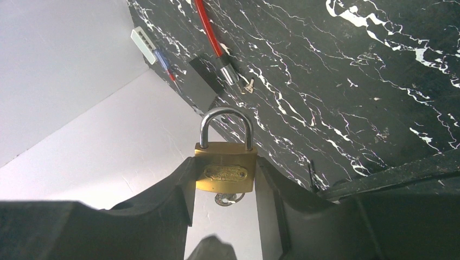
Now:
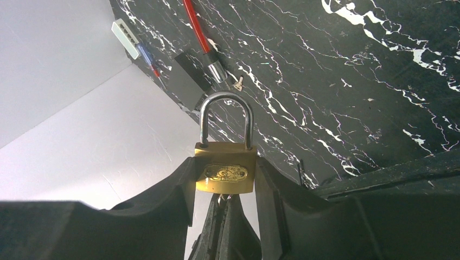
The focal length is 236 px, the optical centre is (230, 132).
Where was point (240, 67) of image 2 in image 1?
[251, 70]
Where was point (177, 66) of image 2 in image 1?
[192, 70]
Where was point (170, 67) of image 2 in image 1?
[184, 72]
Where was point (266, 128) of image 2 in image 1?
[277, 129]
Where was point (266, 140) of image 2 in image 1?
[277, 141]
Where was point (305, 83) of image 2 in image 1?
[313, 84]
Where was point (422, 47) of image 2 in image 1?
[424, 47]
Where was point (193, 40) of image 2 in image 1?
[206, 45]
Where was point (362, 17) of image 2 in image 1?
[365, 19]
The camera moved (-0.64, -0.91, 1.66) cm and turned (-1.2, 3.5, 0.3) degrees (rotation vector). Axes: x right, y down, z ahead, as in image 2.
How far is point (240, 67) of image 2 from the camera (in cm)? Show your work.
Match in image 1: (251, 70)
Lens distortion: small
With the camera's turn undone = (251, 70) rotated by (1.2, -3.5, -0.3) degrees = (236, 65)
Disparity in x = 236 - 240 = -4 px, too small to triangulate
Estimated depth ≈ 42.0 cm
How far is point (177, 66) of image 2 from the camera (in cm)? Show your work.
Match in image 1: (192, 70)
Lens distortion: small
With the camera's turn undone = (192, 70) rotated by (1.2, -3.5, -0.3) degrees = (176, 64)
Disparity in y = 64 - 66 = -2 px, too small to triangulate
Estimated depth ≈ 53.3 cm
